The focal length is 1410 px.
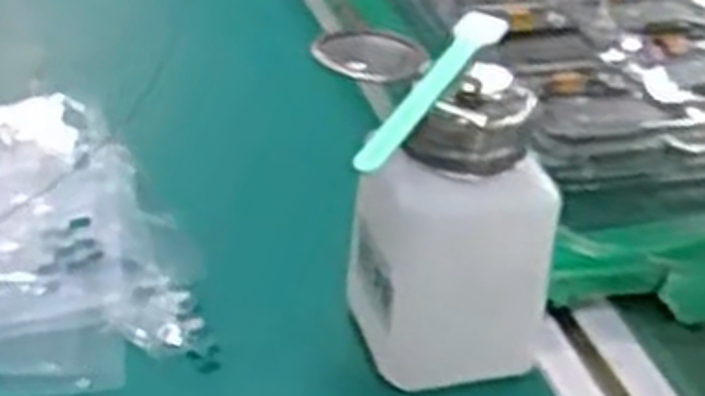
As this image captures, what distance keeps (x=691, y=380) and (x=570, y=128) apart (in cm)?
11.4

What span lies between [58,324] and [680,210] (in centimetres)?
23.4

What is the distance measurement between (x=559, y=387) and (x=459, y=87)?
11.4cm

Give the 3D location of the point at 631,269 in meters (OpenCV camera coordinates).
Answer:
(0.099, 0.025, 0.512)

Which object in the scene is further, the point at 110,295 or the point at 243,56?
the point at 243,56

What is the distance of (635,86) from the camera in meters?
0.593

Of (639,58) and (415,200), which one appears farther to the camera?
(639,58)

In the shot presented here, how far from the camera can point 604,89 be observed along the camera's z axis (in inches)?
23.13

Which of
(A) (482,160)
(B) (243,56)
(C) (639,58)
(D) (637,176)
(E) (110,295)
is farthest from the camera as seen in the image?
(B) (243,56)

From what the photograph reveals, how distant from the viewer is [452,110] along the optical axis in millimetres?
421

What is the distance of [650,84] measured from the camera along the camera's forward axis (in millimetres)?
594

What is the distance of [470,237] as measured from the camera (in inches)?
17.37

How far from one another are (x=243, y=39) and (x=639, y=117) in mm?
229

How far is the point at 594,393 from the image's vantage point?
0.478 m

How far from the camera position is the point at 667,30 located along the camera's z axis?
0.637 meters

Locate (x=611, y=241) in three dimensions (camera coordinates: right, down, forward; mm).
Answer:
(93, 16, 519)

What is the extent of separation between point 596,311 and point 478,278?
2.85 inches

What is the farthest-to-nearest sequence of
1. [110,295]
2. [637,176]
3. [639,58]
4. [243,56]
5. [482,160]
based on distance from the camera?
[243,56] → [639,58] → [637,176] → [110,295] → [482,160]

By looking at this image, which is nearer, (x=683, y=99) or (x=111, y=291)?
(x=111, y=291)

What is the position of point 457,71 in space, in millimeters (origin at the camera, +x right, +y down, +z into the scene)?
(32, -39, 435)

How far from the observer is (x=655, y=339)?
505 mm

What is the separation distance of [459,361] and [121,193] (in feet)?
0.509

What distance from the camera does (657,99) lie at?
58.8 centimetres
